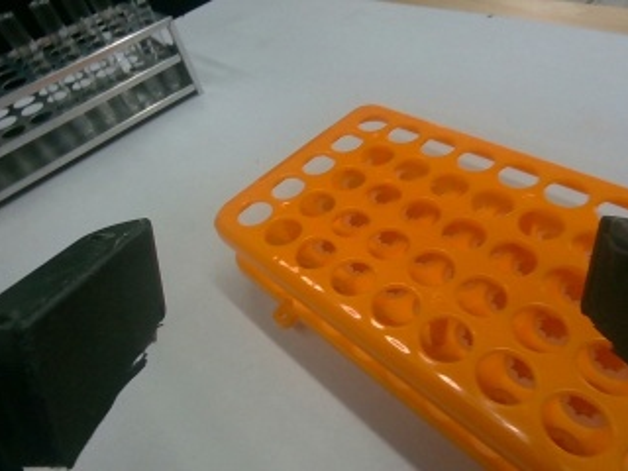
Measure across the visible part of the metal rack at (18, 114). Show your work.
Real size ≈ 10.9 cm
Edges: (7, 56), (68, 161)
Apparent size = √((68 - 7)² + (161 - 56)²) = 121 px
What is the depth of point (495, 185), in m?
0.196
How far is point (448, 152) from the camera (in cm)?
23.2
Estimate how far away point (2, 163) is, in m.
0.342
